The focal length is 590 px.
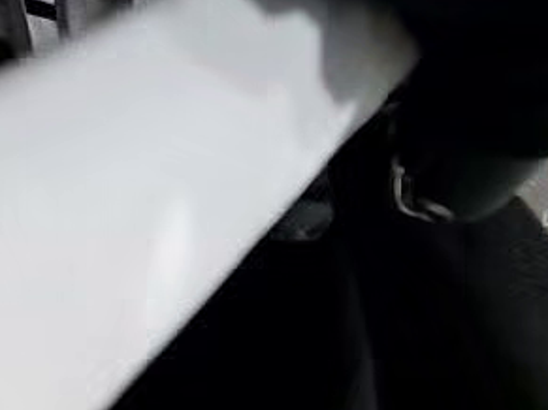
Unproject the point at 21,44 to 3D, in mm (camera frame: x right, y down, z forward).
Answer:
(-51, -33, 113)

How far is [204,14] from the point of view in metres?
0.062

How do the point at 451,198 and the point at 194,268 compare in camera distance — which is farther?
the point at 451,198

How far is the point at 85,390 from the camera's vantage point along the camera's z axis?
6.3 cm

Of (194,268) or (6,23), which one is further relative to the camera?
(6,23)

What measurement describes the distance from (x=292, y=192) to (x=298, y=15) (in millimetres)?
20

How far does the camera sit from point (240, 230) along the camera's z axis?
63 mm

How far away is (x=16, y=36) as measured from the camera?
0.364ft

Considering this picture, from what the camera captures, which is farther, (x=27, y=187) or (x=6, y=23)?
(x=6, y=23)

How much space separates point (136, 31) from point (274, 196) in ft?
0.076

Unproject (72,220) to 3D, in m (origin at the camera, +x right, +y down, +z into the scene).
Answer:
(-0.022, 0.002, 0.062)

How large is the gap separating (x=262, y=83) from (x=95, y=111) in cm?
1.9

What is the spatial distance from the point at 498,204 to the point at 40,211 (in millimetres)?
69

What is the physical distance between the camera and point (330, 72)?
71 mm

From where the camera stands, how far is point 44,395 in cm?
6.0

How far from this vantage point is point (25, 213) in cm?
6.1

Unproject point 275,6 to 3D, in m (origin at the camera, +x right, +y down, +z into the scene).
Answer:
(0.000, -0.022, 0.067)

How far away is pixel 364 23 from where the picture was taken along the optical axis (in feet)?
0.240

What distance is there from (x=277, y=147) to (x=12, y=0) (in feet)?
0.242

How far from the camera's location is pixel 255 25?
0.214ft
